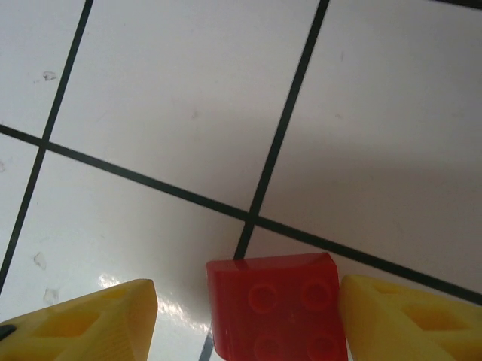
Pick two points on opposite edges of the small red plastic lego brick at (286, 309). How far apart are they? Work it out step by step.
Actual span ≈ 4.1 cm
Edges: (212, 315), (337, 306)
Span in pixels = √((337 − 212)² + (315 − 306)²) = 125 px
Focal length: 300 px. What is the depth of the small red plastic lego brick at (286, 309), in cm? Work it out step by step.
Distance from the camera = focal length × actual span ÷ span in pixels = 300 × 4.1 ÷ 125 = 9.8 cm
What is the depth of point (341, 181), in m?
0.112
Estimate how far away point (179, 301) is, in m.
0.121
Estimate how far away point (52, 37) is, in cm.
13.4
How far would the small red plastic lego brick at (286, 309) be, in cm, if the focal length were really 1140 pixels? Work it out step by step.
Distance from the camera = focal length × actual span ÷ span in pixels = 1140 × 4.1 ÷ 125 = 37.4 cm
